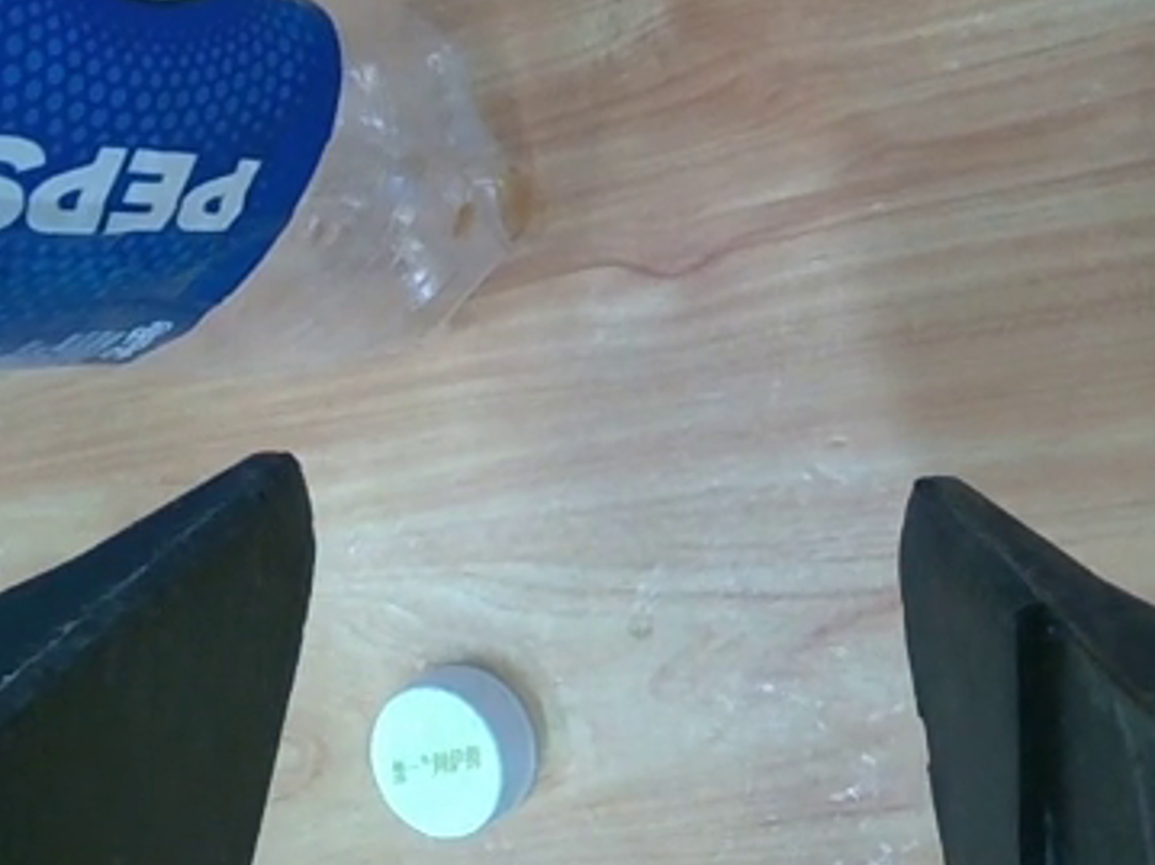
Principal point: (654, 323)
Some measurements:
Provide the 3D position vector of the label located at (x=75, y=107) in the camera's frame, axes x forward, y left, z up, in mm.
Answer:
[155, 65, 24]
